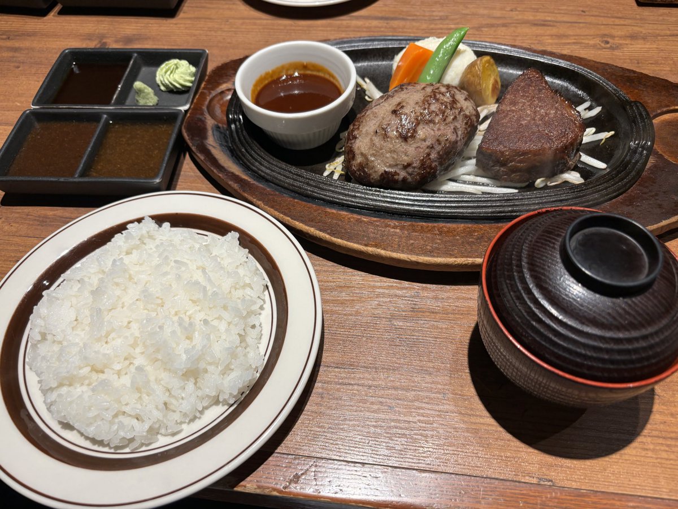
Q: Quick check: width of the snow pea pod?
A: ~0.013m.
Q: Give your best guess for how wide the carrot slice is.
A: ~0.018m.
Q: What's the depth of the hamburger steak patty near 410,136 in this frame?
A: ~0.307m.
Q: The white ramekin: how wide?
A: ~0.072m.
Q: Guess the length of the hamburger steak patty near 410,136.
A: ~0.084m.
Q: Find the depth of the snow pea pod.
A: ~0.357m.
